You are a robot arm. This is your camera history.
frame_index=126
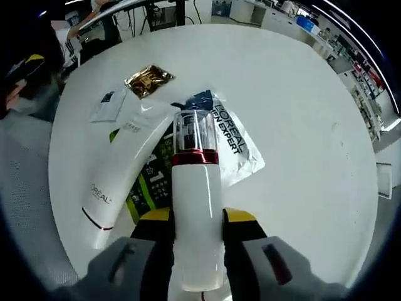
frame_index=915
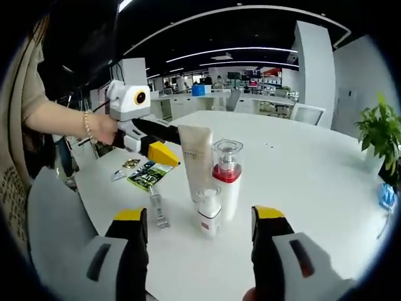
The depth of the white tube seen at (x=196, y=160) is 20.6 centimetres.
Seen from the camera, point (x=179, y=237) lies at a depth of 21.1 centimetres.
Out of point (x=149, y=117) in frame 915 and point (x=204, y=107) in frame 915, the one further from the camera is point (x=204, y=107) in frame 915.
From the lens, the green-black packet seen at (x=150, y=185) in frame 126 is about 12.6 centimetres away.
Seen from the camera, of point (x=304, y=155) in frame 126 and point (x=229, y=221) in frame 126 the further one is point (x=304, y=155) in frame 126.
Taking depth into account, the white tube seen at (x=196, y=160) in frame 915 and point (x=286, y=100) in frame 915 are 287.7 centimetres apart.
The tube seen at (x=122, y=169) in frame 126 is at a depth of 11.0 centimetres.
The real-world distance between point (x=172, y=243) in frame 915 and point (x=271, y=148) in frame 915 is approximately 47.7 centimetres.
